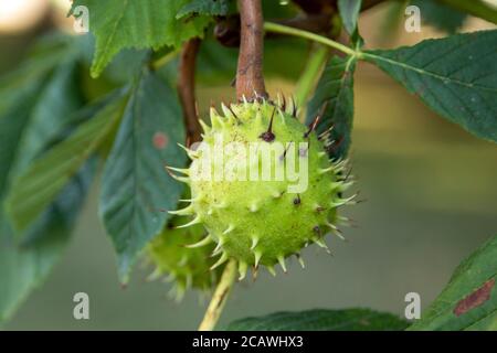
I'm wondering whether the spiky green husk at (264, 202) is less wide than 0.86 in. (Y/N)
N.
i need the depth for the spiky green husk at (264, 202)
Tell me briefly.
17.1 in from the camera.
